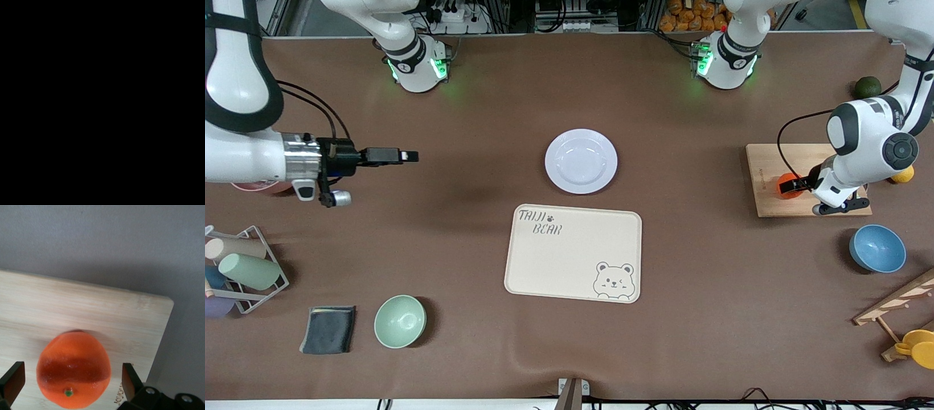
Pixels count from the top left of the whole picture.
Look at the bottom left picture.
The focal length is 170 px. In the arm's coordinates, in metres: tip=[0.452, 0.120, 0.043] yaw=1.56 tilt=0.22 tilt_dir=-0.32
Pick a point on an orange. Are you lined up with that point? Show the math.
Orange: pixel (73, 369)
Spot straight below the gripper: (73, 372)
Error right in the picture ≈ 0.002 m
Error up in the picture ≈ 0.014 m
Picture right, in the arm's axes = (cos(yaw), sin(yaw)) = (cos(1.56), sin(1.56)) = (0.011, 1.000)
Picture up, in the arm's axes = (-sin(yaw), cos(yaw)) = (-1.000, 0.011)
Move = error right * picture right + error up * picture up = 0.002 * (0.011, 1.000) + 0.014 * (-1.000, 0.011) = (-0.014, 0.002) m
Target = tip + move = (0.452, 0.120) + (-0.014, 0.002) = (0.438, 0.122) m
Distance to move = sqrt((-0.014)^2 + 0.002^2) = 0.014 m
Lined up (within 0.02 m)? 0.014 < 0.02, so yes
